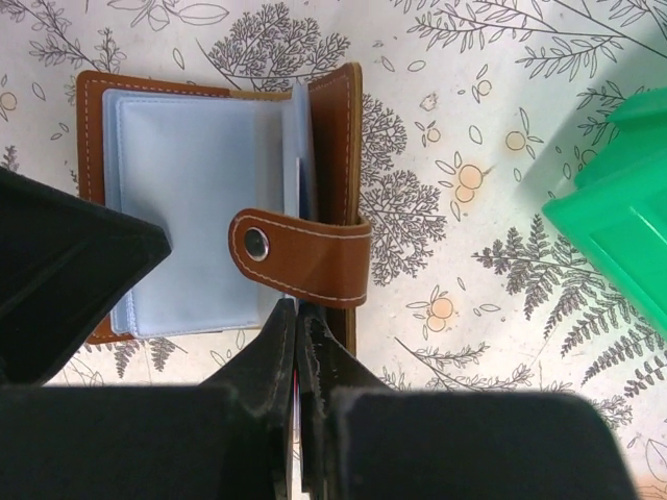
camera distance: point (125, 136) less than point (401, 236)?

Yes.

Find the distance between point (8, 255) and the camera. [m]

0.114

How distant is point (337, 20) from point (653, 173) in m?

0.127

How far do you reckon point (258, 71) is from point (8, 255) in m?

0.120

Find the distance between point (604, 216) and the camera. [m]

0.164

Estimate, in the real 3D scene, the distance from point (125, 136) to point (401, 236). [m]

0.120

Say whether point (258, 71) is located less than 0.38 metres from the camera that shot this.

Yes.

